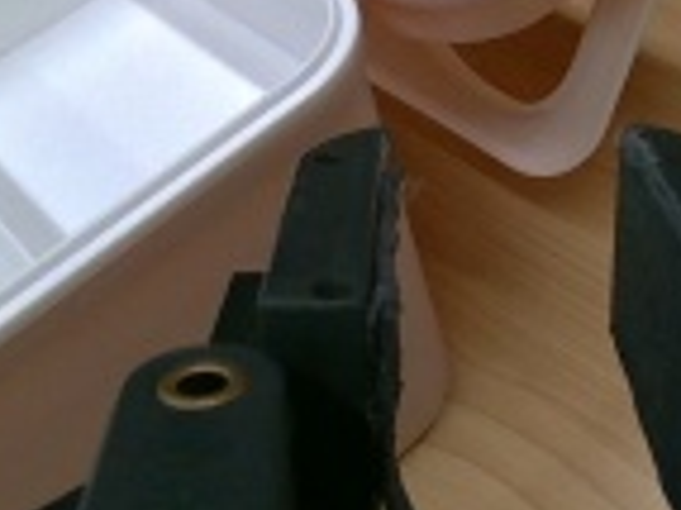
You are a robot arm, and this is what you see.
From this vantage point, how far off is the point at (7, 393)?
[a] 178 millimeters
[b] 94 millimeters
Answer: a
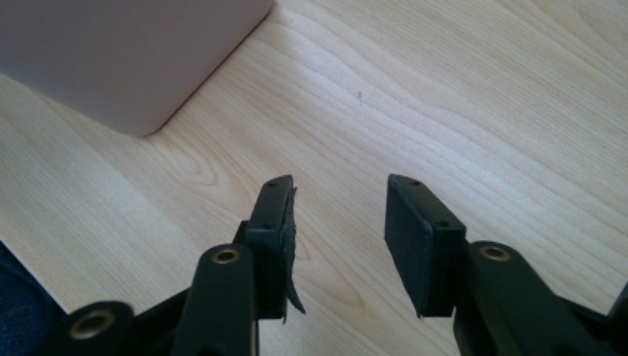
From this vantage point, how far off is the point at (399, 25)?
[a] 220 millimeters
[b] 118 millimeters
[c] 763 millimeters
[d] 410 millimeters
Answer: a
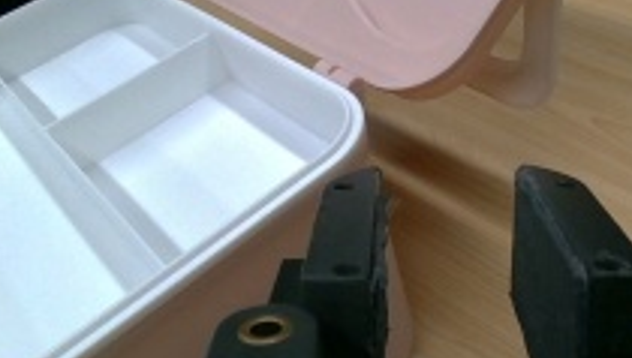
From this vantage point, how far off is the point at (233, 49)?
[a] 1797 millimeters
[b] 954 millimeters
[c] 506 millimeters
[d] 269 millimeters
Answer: d
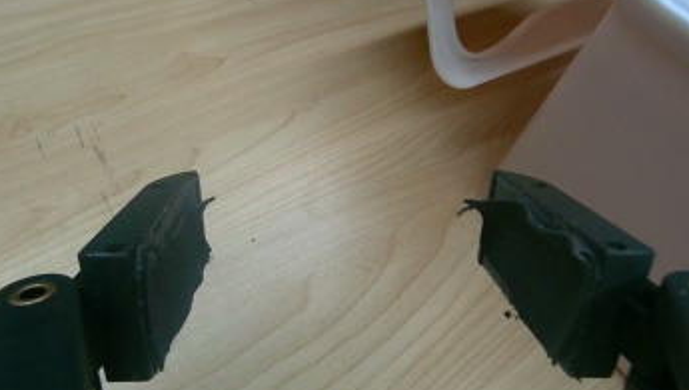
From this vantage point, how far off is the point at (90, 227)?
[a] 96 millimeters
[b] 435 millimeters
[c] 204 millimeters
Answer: c
